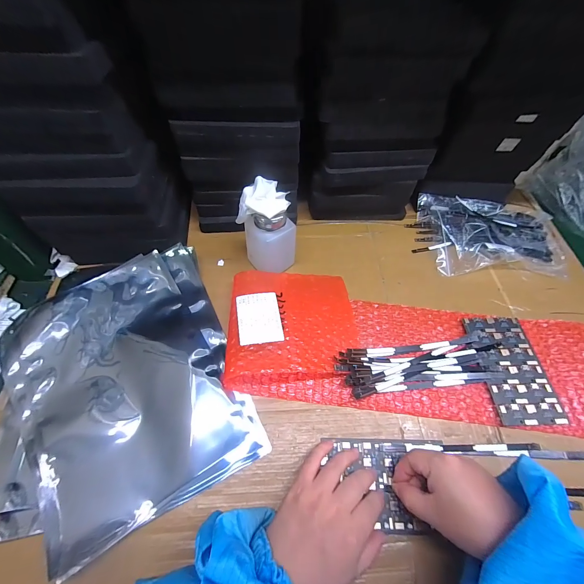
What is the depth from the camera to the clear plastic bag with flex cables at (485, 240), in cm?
45.4
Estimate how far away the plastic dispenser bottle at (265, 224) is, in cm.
38.0
